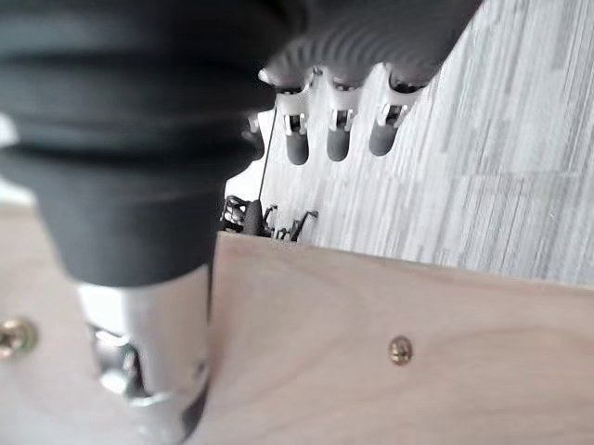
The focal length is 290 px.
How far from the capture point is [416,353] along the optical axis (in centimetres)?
8.7

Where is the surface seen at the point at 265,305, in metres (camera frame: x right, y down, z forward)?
(-0.005, 0.022, 0.092)

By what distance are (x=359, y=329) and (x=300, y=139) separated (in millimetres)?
136

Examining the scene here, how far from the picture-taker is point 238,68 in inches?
2.19

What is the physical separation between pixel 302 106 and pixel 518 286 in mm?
128

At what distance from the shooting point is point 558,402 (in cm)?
8.5

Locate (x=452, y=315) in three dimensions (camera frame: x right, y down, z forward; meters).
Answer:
(0.051, 0.024, 0.088)

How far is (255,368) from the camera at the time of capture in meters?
0.090

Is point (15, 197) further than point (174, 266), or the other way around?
point (15, 197)

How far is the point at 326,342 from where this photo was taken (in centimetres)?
8.9

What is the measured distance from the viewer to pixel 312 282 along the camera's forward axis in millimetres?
92

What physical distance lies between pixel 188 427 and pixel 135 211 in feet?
0.244

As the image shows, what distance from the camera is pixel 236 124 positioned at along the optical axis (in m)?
0.062

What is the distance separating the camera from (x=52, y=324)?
0.301ft

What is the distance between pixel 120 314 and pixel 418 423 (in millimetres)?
90

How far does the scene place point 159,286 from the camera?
0.067 m

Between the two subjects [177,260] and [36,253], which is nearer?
[177,260]

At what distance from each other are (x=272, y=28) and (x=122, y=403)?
4.20 inches

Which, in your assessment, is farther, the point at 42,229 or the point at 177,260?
the point at 42,229

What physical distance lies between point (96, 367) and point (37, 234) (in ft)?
0.153

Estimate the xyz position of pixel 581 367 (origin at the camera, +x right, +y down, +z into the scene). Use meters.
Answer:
(0.087, 0.038, 0.084)
